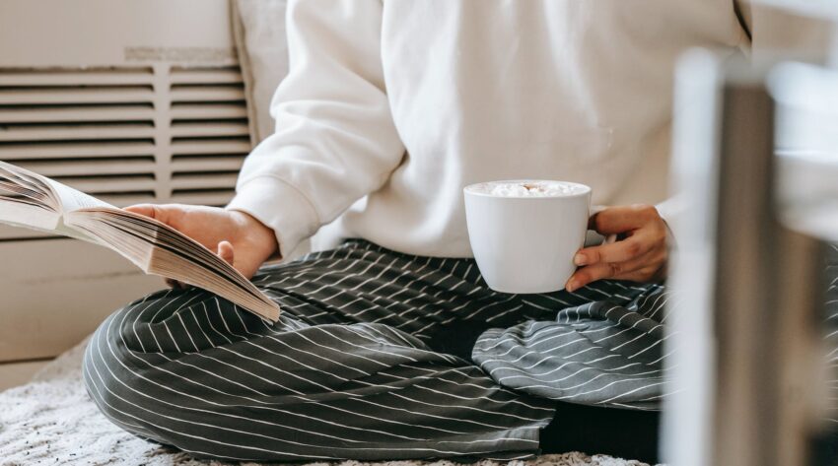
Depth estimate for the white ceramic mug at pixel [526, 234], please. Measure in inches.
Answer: 41.3 in
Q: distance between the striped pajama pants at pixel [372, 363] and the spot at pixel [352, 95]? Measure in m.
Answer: 0.360 m
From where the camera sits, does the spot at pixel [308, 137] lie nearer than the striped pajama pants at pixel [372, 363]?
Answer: No
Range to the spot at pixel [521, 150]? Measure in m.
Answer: 1.225 m
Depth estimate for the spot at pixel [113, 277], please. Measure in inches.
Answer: 63.1 in
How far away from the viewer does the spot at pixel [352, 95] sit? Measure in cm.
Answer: 135.0 cm
